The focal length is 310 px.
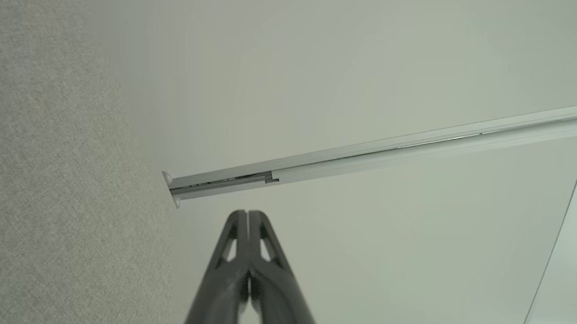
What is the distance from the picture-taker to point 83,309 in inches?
7.33

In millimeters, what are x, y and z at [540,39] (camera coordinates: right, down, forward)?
(482, -235, 662)

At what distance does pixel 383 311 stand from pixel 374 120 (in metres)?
0.66

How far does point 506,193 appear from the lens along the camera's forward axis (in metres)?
0.82

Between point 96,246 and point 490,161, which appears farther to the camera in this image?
point 490,161

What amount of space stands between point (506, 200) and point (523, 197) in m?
0.04

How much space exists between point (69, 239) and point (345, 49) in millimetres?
622

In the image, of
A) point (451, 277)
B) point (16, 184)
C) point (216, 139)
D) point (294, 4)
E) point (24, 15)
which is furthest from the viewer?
point (451, 277)

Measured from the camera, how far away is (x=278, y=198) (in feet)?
2.69

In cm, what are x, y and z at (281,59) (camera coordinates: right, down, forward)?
(-1.7, -21.2, 68.0)

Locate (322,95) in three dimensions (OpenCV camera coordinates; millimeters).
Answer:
(71, -145, 718)

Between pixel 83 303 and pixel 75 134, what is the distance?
126mm

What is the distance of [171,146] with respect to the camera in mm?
734

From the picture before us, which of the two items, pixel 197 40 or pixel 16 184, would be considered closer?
pixel 16 184

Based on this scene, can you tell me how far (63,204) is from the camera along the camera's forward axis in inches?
7.66

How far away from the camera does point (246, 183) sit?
0.79 m

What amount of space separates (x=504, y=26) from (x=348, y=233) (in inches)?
22.25

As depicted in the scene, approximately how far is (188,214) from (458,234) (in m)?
0.73

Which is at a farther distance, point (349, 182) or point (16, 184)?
point (349, 182)

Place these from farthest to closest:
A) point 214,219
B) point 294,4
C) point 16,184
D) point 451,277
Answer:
point 451,277 > point 214,219 > point 294,4 > point 16,184

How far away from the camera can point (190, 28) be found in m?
0.64

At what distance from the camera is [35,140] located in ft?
0.60

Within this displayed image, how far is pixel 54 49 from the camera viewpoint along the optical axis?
0.23 metres
